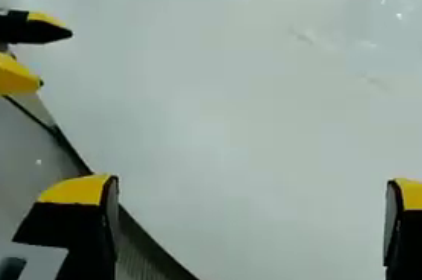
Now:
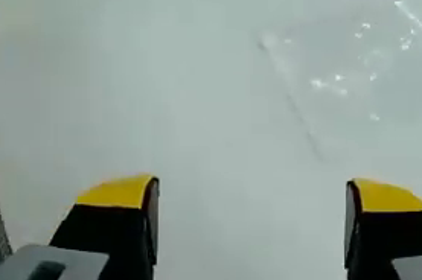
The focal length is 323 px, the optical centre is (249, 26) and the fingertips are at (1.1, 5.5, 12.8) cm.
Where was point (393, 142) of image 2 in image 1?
out of view
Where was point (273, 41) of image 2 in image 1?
[310, 31]
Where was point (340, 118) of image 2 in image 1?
[387, 63]
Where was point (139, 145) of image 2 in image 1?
[243, 143]
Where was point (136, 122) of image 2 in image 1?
[234, 127]
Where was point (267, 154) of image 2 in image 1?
[348, 104]
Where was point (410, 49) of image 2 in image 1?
[418, 1]
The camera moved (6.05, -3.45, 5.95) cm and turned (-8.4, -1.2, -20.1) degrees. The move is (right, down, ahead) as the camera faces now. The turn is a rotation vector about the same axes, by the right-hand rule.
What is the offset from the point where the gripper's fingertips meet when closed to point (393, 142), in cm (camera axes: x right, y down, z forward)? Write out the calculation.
In image 1: out of view, so can't triangulate
Depth by eye ≈ 23.2 cm
Right of the camera ≈ 11.7 cm
Down from the camera ≈ 9.4 cm
Offset = (right, down, depth) - fingertips = (11.7, 9.4, 23.2) - (1.1, 5.5, 12.8) = (10.6, 3.9, 10.4) cm
Between the fingers? no
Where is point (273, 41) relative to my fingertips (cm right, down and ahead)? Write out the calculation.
In image 1: (310, 31)
Lens distortion: small
Corrected for the turn = (310, 31) rotated by (8.4, 1.2, 20.1) degrees = (320, 6)
Shift in x = 320 - 273 = 47 px
Pixels from centre = 320 - 249 = 71 px
Depth = (focal length × move right - pixels from centre × move ahead) / shift = (323 × 6.05 - 71 × 5.95) / 47 = (1954.15 - 422.45) / 47 = 1531.7 / 47 = 32.6 cm
Right of the camera = (x - centre x) × depth / focal length = (273 - 249) × 32.6 / 323 = 2.4 cm
Down from the camera = (y - centre y) × depth / focal length = (41 - 26) × 32.6 / 323 = 1.5 cm
Offset = (right, down, depth) - fingertips = (2.4, 1.5, 32.6) - (1.1, 5.5, 12.8) = (1.3, -4.0, 19.8) cm
Between the fingers? no
